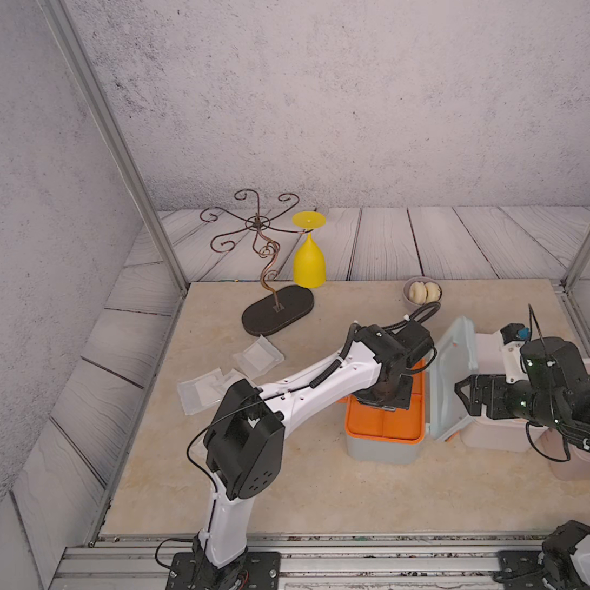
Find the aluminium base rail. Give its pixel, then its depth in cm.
(363, 569), 76.2 cm
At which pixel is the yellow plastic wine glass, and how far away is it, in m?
(309, 258), 0.965 m
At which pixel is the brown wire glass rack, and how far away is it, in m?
(264, 312), 1.150 m
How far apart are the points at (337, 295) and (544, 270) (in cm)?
63.4
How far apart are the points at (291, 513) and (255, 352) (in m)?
0.409
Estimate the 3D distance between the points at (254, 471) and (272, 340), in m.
0.637
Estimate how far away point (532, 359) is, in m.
0.533
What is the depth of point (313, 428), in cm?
94.0
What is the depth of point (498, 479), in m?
0.859
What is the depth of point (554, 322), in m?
1.148
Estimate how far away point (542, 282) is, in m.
1.251
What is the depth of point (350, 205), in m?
1.081
